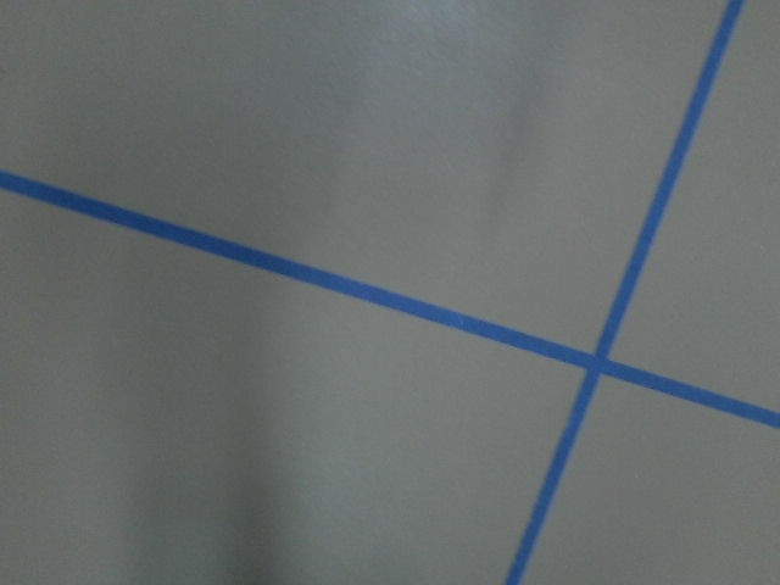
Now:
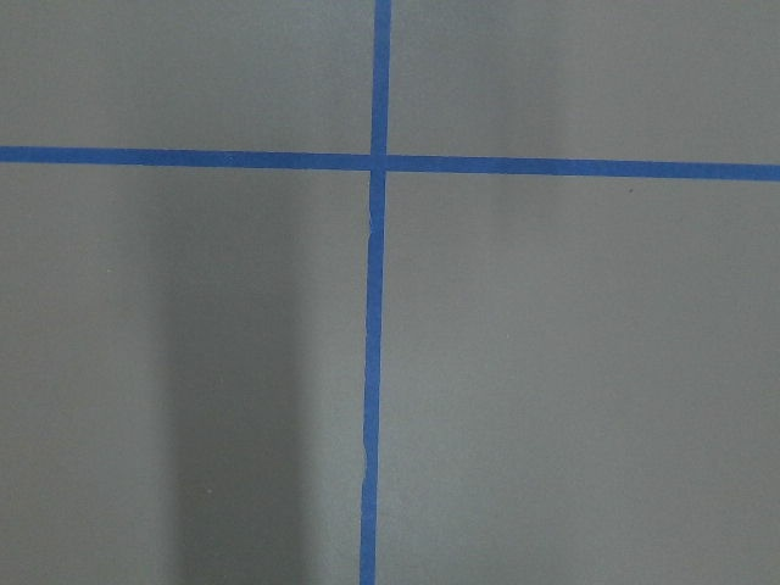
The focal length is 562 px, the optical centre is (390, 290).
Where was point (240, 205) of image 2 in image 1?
[454, 368]
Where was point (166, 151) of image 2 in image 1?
[399, 296]
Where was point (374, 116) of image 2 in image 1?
[609, 320]
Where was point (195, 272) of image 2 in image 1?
[388, 421]
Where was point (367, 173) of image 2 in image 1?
[584, 371]
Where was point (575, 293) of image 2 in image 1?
[728, 528]
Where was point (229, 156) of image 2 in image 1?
[460, 318]
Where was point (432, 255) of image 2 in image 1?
[616, 463]
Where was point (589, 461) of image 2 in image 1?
out of view
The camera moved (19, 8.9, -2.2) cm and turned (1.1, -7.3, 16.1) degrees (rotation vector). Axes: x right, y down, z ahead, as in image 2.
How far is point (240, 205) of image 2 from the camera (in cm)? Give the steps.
In image 1: (454, 368)
Lens distortion: small
With the camera's turn undone = (454, 368) rotated by (-1.1, 7.3, -16.1) degrees = (549, 349)
Shift in x = 549 − 240 = 309 px
Pixels from centre = 549 − 390 = 159 px
Depth = (focal length × move right − pixels from centre × move ahead) / shift = (562 × 19 − 159 × (-2.2)) / 309 = (10678 − (-349.8)) / 309 = 11027.8 / 309 = 35.7 cm
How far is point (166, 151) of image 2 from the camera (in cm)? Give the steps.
In image 1: (399, 296)
Lens distortion: small
With the camera's turn undone = (399, 296) rotated by (-1.1, 7.3, -16.1) degrees = (473, 294)
Shift in x = 473 − 166 = 307 px
Pixels from centre = 473 − 390 = 83 px
Depth = (focal length × move right − pixels from centre × move ahead) / shift = (562 × 19 − 83 × (-2.2)) / 307 = (10678 − (-182.6)) / 307 = 10860.6 / 307 = 35.4 cm
